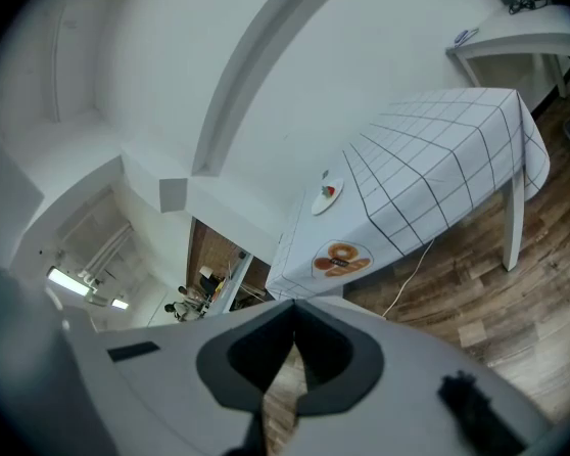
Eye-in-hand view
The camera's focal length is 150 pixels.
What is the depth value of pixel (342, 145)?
Its depth is about 74.3 centimetres.
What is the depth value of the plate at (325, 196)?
Its depth is about 51.0 centimetres.
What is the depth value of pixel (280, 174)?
Its depth is about 97.3 centimetres.
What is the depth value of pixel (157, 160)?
Its depth is about 91.1 centimetres.
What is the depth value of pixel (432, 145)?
Its depth is about 18.2 centimetres.
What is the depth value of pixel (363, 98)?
Its depth is about 55.2 centimetres.
